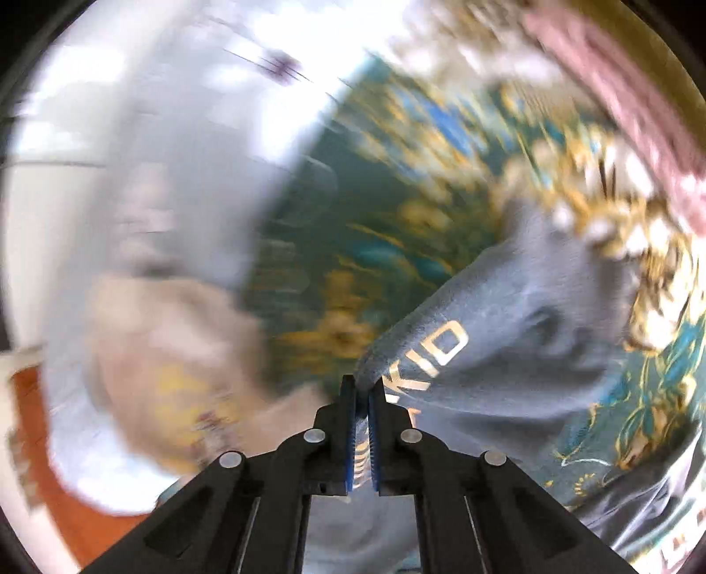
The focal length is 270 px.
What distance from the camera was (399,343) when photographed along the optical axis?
9.9 centimetres

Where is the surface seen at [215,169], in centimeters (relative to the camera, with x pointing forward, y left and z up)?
(16.9, 10.8, 10.4)

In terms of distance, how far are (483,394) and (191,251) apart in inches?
8.51

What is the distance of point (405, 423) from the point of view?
0.255ft

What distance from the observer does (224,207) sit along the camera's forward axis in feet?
0.57

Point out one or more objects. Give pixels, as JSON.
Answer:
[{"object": "beige garment", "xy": [168, 353]}]

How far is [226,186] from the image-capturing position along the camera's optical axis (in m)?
0.17

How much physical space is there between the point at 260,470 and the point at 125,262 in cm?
21.8

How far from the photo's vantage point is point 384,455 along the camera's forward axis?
0.07 m

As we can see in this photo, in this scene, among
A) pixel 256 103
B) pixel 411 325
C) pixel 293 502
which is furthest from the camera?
pixel 256 103

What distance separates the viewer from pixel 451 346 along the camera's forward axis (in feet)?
0.36

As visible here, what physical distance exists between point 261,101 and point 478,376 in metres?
0.23

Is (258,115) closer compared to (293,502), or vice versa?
(293,502)

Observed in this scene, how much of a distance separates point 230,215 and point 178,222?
0.05 meters

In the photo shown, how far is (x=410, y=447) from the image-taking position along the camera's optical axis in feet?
0.21

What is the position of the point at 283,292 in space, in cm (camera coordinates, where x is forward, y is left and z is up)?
(16.0, 4.3, 0.8)

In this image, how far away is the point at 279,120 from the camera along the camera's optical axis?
15.2 centimetres

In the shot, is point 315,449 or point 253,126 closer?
point 315,449
